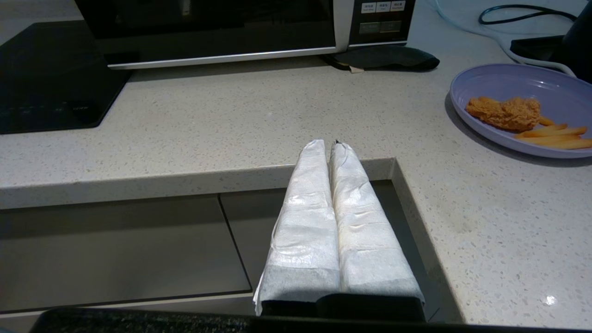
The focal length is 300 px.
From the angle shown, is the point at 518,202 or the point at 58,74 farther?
the point at 58,74

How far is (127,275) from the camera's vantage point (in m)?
0.528

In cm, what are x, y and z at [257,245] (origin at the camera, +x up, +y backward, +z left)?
(-12.8, -48.6, 6.5)

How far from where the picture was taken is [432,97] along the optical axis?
1.377 feet

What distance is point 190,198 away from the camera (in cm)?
39.4

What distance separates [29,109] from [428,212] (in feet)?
1.952

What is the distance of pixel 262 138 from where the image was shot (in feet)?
1.255

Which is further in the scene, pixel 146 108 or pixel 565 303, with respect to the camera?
pixel 146 108

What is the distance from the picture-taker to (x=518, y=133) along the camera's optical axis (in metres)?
0.363

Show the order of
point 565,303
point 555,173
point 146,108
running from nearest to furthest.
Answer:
1. point 565,303
2. point 555,173
3. point 146,108

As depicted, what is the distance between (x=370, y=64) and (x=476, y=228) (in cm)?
30.3

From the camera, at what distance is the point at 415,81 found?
1.473ft

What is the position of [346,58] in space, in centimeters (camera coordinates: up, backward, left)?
(17.8, -48.7, -8.1)

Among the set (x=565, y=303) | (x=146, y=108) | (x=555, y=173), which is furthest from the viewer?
(x=146, y=108)

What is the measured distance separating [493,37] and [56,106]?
755mm

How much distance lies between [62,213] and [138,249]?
4.69 inches

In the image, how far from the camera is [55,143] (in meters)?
0.407

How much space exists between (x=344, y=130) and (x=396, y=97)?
0.106 m

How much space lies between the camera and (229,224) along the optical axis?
44.4 centimetres

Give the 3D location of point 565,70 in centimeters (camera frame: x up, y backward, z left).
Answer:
(14.3, -43.6, -39.7)

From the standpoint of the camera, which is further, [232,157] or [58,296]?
[58,296]

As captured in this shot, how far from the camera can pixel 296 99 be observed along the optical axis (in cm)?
43.7

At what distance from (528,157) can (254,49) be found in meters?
0.401
